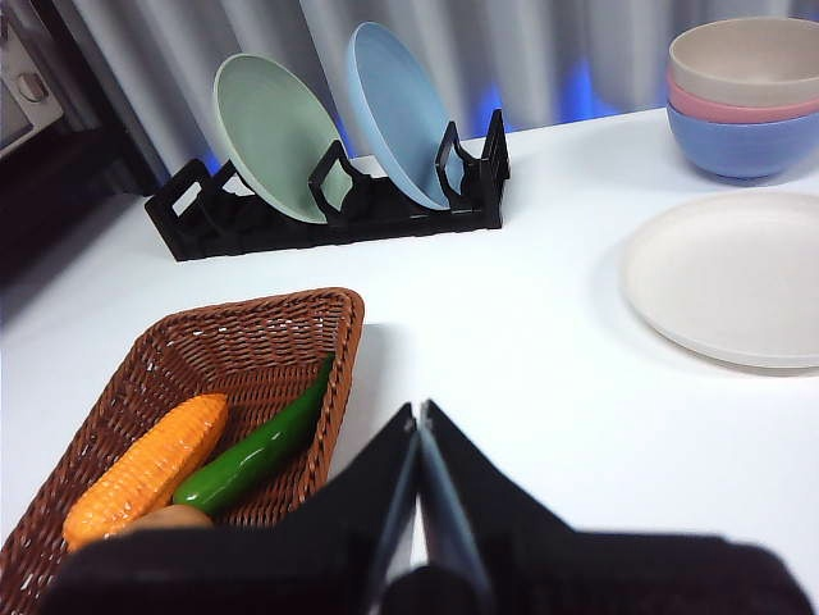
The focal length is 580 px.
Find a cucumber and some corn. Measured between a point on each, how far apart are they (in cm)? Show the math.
Cucumber: at (252, 451), depth ≈ 38.2 cm
Corn: at (147, 468), depth ≈ 37.2 cm
Gap in the image plane ≈ 6.5 cm
Depth gap = 38.2 - 37.2 = 1.0 cm
Total distance = √(gap in the image plane² + depth gap²) = √(6.5² + 1.0²) = 6.6 cm
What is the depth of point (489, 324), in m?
0.492
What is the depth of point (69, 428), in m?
0.520
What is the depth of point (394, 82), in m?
0.622
